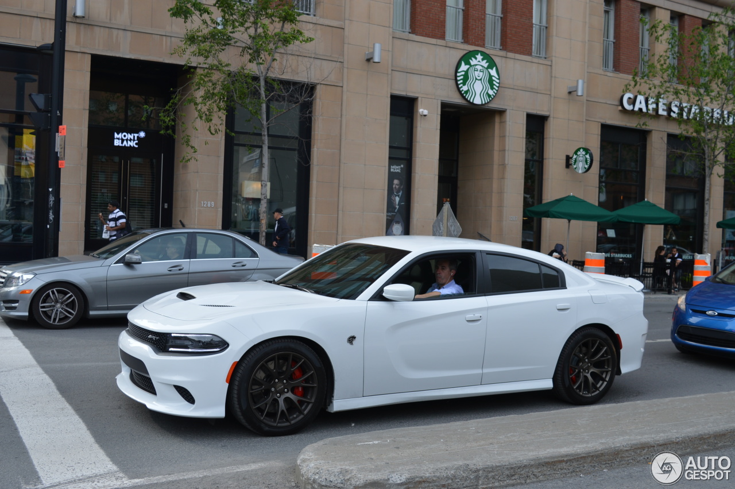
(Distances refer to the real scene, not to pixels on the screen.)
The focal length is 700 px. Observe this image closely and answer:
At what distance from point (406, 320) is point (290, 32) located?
506 inches

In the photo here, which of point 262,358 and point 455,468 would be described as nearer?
point 455,468

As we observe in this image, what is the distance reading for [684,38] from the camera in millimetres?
24141

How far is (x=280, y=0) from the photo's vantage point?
53.2ft

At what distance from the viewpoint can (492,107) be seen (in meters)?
22.6

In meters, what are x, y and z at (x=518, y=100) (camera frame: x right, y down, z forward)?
(4.99, -4.73, 23.08)

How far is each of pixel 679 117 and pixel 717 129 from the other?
2117mm

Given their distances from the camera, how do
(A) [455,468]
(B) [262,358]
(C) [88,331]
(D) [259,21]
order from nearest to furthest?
(A) [455,468] → (B) [262,358] → (C) [88,331] → (D) [259,21]

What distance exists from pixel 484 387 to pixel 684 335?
14.7 ft

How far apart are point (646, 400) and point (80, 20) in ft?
51.0

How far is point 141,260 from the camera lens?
1024cm

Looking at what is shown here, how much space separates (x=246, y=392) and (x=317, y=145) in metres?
15.2

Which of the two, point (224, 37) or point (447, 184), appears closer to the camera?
point (224, 37)

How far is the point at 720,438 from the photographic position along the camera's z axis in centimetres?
527

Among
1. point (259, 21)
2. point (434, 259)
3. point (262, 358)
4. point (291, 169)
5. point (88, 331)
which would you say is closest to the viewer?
point (262, 358)

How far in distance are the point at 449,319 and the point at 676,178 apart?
24.5 meters

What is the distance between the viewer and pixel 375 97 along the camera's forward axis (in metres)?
20.5

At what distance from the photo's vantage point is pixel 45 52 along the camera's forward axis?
15.8 m

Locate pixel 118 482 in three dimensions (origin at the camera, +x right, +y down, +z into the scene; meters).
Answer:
(-1.53, 1.46, 4.29)

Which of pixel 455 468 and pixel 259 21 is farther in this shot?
pixel 259 21

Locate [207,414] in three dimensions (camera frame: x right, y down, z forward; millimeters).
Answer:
(-1148, 1215, 5004)

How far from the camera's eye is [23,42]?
1636cm

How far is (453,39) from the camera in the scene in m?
22.3
